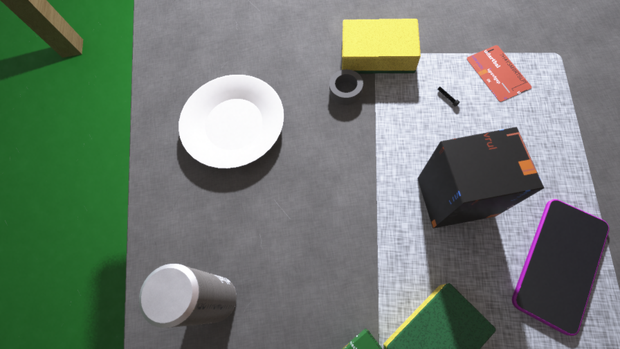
The estimated distance from the sponge located at (380,46) to the phone located at (561,266) is 14 inches.
Measured from the camera, the bolt located at (448,96) is 20 inches away.
Of the sponge located at (380,46) and the can located at (185,297), the one farther from the camera is the sponge.
In this image, the depth of the phone located at (561,266) is roughly 16 inches.
The point at (461,199) appears at a camera distance of 13 inches.
For the point at (440,195) versus the point at (84,260), closer to the camera is the point at (440,195).
The point at (115,158) sits 55 inches from the camera.
The point at (379,145) has a depth from the camera of 19 inches.
